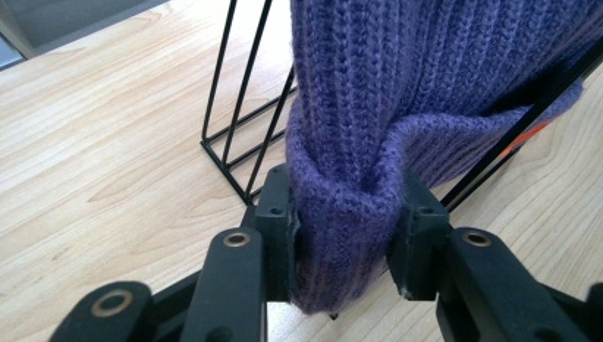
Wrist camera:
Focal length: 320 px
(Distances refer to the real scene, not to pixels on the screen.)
* **est. distance pixel 280,320 to pixel 144,264:** 10 centimeters
* **pixel 18,94 observed depth:** 28 centimeters
* **pixel 223,18 to pixel 18,94 straight line:** 20 centimeters
* **camera range to pixel 134,163:** 25 centimeters
* **closer to viewer pixel 553,213 vs pixel 223,18:** pixel 553,213
* **depth at pixel 280,320:** 19 centimeters
* **farther from camera (pixel 424,112 vs pixel 144,264):** pixel 144,264
